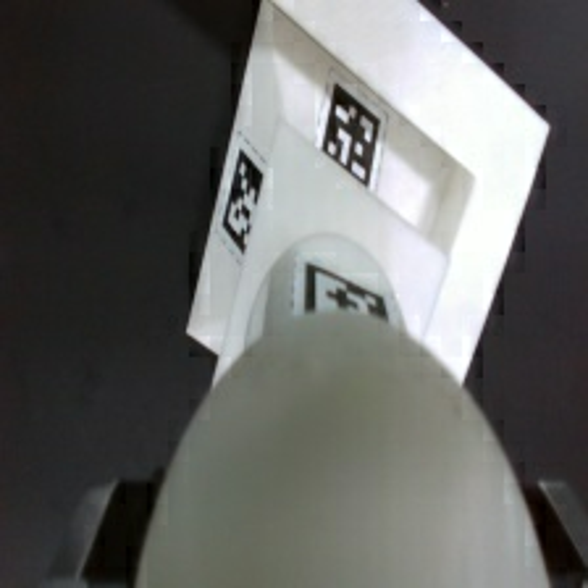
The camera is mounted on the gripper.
- the bulb at pixel (329, 434) distance to camera: 7 cm
- distance camera to the spot at (523, 342): 20 cm
- depth to the spot at (221, 111): 18 cm
- range to the spot at (261, 80): 17 cm
- the spot at (366, 213) distance to camera: 12 cm
- Euclidean distance the bulb at pixel (329, 434) to the spot at (80, 376): 17 cm
- lens-to-spot at (143, 271) distance: 19 cm
